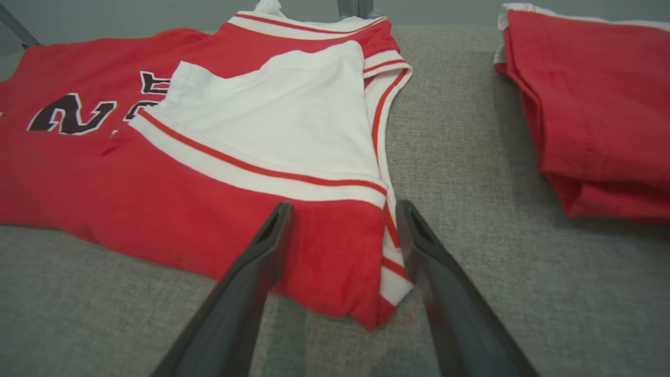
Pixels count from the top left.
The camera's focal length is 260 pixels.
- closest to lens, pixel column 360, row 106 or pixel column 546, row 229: pixel column 546, row 229
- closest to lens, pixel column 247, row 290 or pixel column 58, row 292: pixel column 247, row 290
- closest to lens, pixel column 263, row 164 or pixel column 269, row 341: pixel column 269, row 341
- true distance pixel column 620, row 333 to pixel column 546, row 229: 4cm
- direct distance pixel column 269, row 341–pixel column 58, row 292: 11cm
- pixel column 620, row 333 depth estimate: 8cm
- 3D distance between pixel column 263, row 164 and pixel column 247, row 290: 7cm
